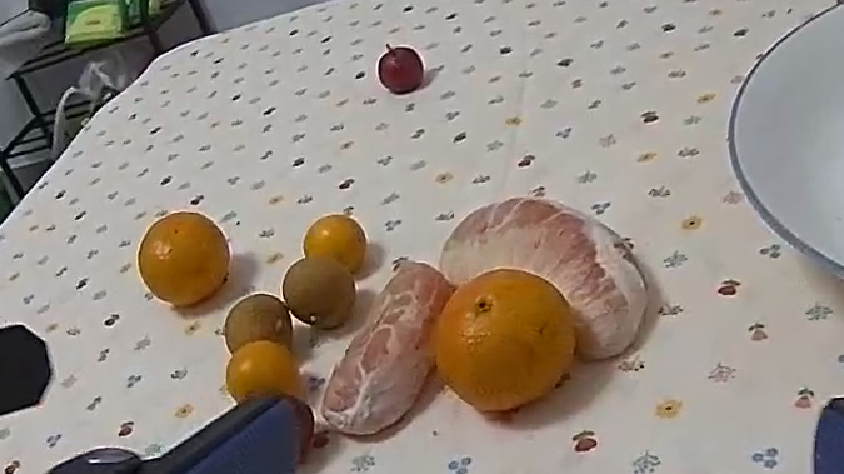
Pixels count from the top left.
Input: Camera distance of the orange? Reply in plain English.
Output: It's about 260 mm away.
Input: Estimate the orange's real width, not how big it looks in the image. Reply in plain English.
Output: It's about 42 mm across.
Input: Which of the two, the white blue-rimmed plate or the small dark red fruit, is further from the camera? Reply in plain English.
Output: The small dark red fruit lies farther out.
